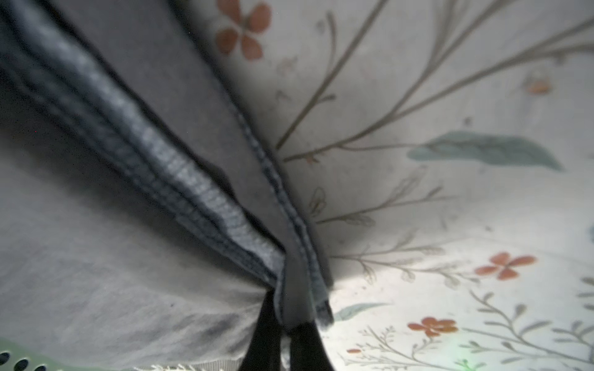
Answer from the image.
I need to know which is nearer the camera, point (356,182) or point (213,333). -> Point (356,182).
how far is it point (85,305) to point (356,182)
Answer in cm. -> ~13.3 cm.
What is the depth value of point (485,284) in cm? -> ~7.6 cm.
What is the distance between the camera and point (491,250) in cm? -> ~6.7 cm.
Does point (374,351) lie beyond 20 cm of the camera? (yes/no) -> No.
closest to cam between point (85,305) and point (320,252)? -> Point (320,252).
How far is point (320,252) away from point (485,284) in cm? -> ~6.1 cm.
